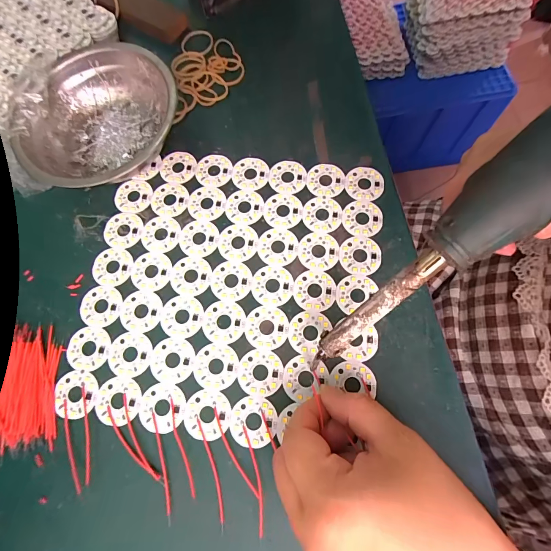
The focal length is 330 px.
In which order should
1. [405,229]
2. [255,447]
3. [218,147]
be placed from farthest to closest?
[218,147] > [405,229] > [255,447]

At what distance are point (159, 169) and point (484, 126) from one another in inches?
42.81

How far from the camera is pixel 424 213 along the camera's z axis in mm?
384

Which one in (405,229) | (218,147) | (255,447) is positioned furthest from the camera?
(218,147)

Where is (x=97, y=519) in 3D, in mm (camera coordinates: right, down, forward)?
(-109, 150, 201)

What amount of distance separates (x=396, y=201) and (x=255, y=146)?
0.126 meters

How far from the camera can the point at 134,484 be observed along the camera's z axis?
20.6 cm

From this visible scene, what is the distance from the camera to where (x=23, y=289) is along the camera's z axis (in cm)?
24.8

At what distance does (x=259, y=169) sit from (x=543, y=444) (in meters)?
0.313

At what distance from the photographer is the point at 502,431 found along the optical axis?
270 mm

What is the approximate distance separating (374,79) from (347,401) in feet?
3.168

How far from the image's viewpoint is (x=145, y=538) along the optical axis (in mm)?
194

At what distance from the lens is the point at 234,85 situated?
30.1cm

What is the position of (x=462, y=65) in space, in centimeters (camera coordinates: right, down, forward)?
(49.6, -55.8, 87.6)

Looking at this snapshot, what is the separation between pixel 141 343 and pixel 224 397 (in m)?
0.071

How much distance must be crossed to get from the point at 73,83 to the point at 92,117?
2.7 centimetres

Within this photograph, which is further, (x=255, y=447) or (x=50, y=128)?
(x=50, y=128)

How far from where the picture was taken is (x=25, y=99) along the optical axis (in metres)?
0.245

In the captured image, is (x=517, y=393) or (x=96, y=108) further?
(x=96, y=108)

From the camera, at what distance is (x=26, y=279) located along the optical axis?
0.250 meters

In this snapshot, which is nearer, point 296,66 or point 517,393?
point 517,393

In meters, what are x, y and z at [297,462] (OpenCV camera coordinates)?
(0.011, 0.093, 0.162)

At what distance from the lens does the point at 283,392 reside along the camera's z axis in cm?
21.9
